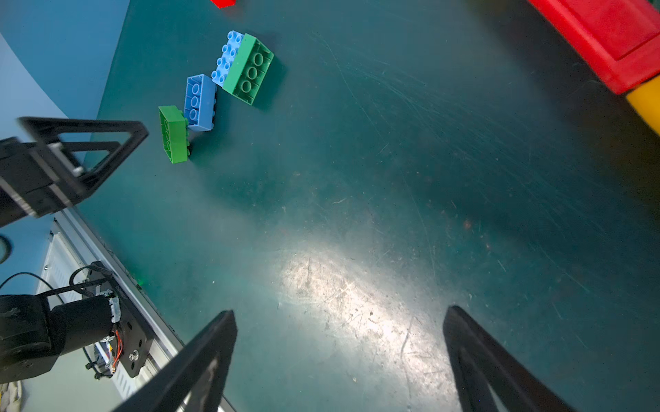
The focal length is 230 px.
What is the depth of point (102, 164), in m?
0.192
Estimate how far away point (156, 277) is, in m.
0.343
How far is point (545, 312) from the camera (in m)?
0.160
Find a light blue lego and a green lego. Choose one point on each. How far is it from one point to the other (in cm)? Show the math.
Light blue lego: at (200, 88), depth ≈ 30.1 cm
Green lego: at (253, 59), depth ≈ 26.3 cm
Offset across the image ≈ 8.2 cm
Depth offset = 30.1 − 26.3 = 3.8 cm
Distance = √(offset across the image² + depth offset²) = √(8.2² + 3.8²) = 9.0 cm
